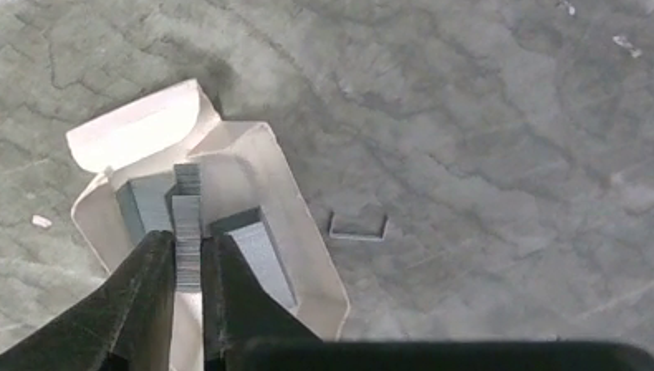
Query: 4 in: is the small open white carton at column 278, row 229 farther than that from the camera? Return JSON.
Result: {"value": true}
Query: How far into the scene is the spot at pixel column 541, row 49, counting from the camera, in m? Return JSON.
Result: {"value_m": 0.151}
